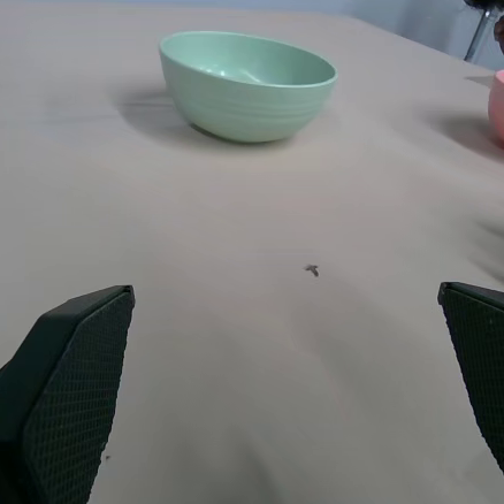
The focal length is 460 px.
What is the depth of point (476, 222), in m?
0.303
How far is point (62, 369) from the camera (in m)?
0.066
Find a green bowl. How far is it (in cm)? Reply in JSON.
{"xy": [244, 88], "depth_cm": 29.0}
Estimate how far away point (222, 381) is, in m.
0.172
